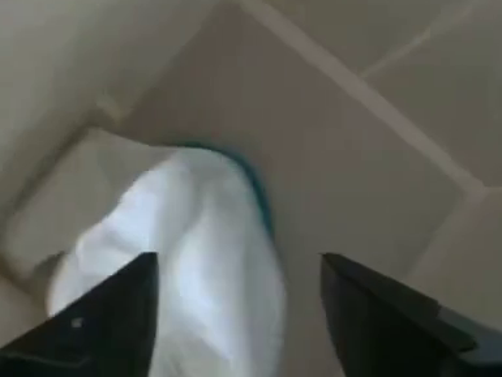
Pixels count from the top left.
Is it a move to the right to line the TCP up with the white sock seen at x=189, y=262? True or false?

False.

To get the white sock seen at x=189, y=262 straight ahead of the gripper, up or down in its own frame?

Down.

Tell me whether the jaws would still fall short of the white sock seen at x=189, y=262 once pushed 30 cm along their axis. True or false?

False.

